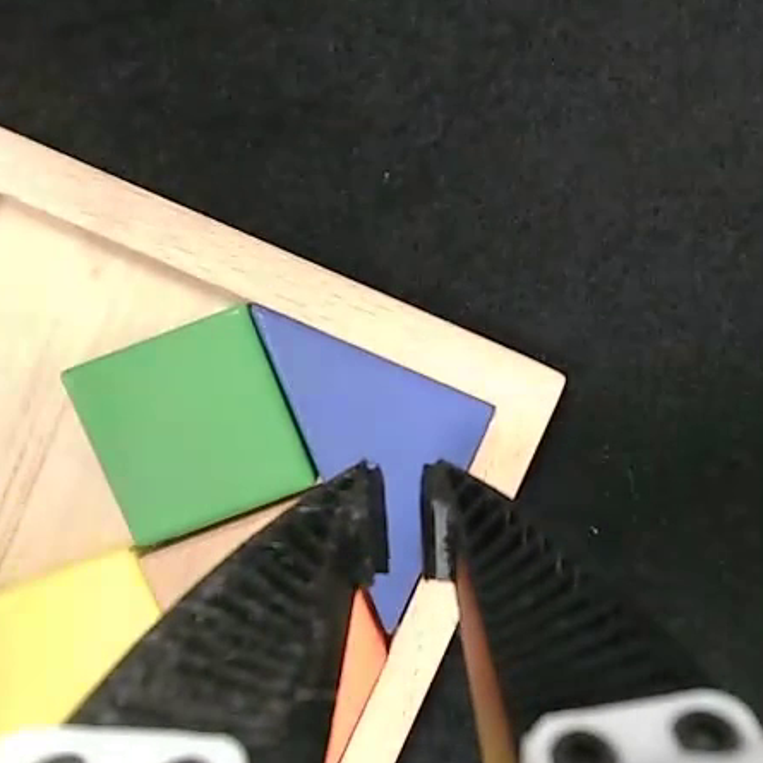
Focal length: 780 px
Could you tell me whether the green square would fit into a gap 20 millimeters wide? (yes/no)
No.
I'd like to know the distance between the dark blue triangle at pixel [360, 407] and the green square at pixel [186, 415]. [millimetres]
32
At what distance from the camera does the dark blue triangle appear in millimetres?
147
